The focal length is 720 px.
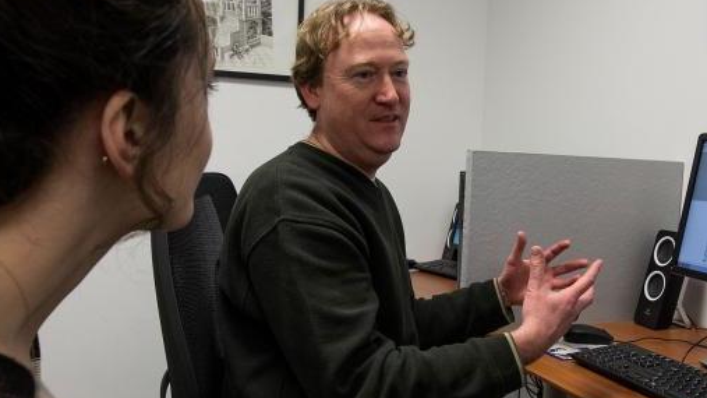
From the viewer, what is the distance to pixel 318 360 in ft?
3.71

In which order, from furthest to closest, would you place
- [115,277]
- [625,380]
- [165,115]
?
[115,277]
[625,380]
[165,115]

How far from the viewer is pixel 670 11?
1929mm

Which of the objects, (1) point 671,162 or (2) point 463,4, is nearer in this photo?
(1) point 671,162

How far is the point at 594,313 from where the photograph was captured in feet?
5.83

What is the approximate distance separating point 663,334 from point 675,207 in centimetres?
36

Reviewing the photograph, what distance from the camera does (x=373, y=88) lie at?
1.50 meters

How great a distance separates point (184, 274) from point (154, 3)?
0.74 metres

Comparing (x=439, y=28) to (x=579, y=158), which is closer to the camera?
(x=579, y=158)

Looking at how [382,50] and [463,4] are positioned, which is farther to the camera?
[463,4]

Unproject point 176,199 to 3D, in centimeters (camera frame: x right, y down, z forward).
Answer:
(-19, 0, 81)

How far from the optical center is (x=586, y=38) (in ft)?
7.46

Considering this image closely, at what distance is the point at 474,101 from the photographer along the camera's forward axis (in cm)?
292

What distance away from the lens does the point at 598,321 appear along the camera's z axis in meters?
1.78

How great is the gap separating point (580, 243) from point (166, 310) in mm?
1008

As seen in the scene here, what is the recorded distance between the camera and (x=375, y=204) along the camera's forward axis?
1457 millimetres

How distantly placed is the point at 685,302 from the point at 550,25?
111 centimetres

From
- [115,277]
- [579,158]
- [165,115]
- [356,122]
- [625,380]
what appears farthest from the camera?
[115,277]

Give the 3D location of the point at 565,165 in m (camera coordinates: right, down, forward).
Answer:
(0.52, -0.08, 1.73)

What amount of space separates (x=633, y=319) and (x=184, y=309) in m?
1.13

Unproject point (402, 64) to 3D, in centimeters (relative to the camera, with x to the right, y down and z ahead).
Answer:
(11, -29, 156)

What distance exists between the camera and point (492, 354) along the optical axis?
3.87 feet

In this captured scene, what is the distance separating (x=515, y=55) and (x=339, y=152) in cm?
144
